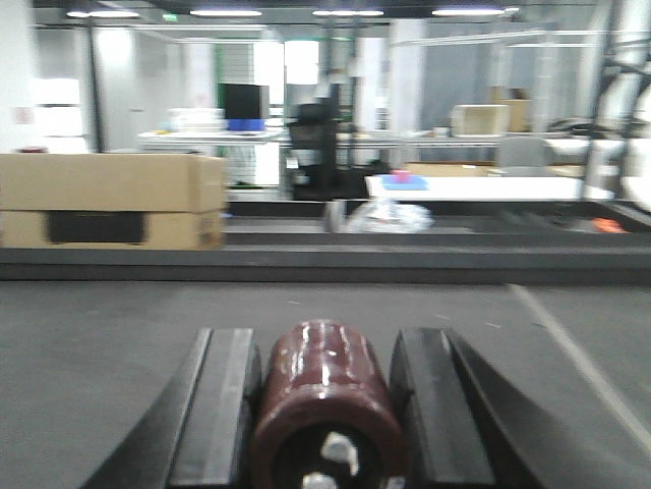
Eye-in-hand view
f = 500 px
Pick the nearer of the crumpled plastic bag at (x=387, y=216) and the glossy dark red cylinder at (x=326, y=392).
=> That would be the glossy dark red cylinder.
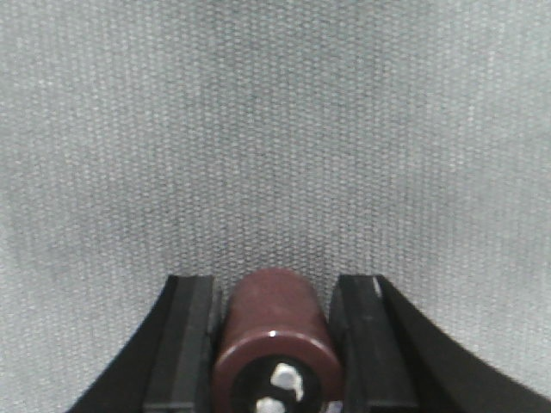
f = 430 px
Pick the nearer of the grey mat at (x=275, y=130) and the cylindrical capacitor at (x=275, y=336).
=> That would be the cylindrical capacitor.
